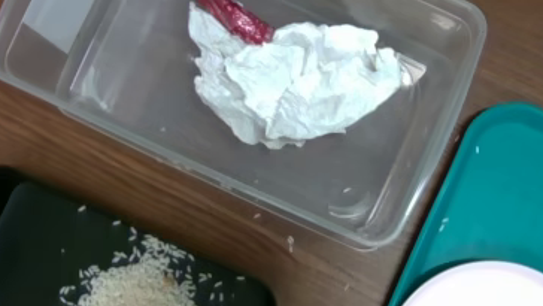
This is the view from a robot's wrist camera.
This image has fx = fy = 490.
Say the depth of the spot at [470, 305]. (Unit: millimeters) 394 millimeters
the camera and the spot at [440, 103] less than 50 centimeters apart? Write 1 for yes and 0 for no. 1
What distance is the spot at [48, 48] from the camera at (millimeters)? 408 millimeters
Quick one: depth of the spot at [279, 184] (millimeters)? 426 millimeters
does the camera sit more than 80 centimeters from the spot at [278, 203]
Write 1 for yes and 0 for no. 0
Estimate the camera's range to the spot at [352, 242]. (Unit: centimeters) 41.5 centimeters
